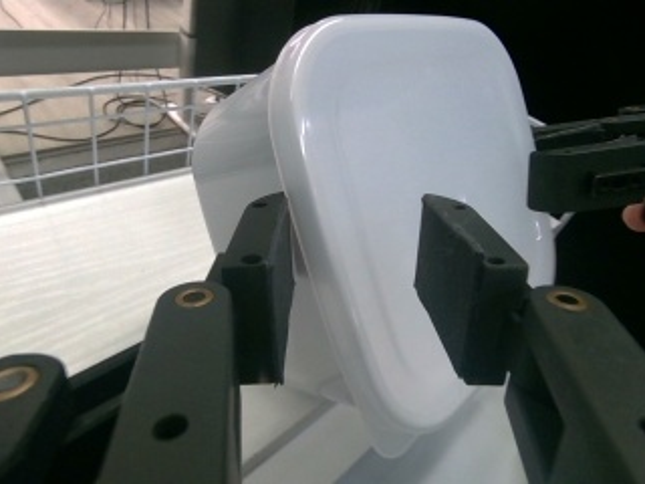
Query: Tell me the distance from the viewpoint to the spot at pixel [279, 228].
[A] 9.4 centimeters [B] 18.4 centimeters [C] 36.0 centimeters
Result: [A]
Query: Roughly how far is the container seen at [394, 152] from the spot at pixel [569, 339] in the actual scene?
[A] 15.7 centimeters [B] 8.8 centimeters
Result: [B]
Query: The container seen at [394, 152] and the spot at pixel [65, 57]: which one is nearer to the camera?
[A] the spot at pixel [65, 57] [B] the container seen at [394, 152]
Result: [B]
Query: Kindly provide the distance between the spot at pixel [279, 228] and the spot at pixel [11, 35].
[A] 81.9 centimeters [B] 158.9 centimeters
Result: [B]
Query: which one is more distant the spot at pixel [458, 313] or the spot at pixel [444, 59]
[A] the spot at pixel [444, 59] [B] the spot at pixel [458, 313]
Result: [A]
